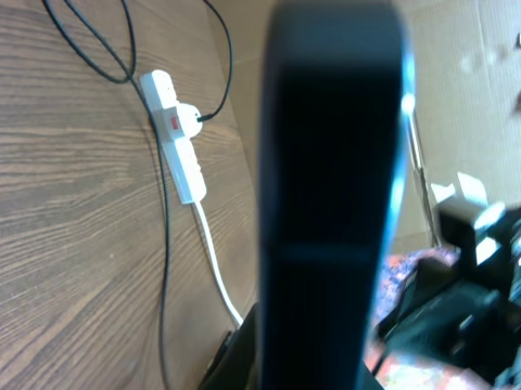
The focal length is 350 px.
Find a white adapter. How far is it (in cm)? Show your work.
Position in the image: (175, 115)
Edge pixels: (161, 71), (201, 199)
Size in the image = sqrt((201 - 161)^2 + (199 - 71)^2) = 134 px
Actual size: about 20.6 cm
Depth = focal length * actual size / size in the image = 350 * 20.6 / 134 = 53.8 cm
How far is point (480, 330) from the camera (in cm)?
26.2
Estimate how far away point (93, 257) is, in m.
0.355
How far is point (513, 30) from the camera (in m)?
0.800
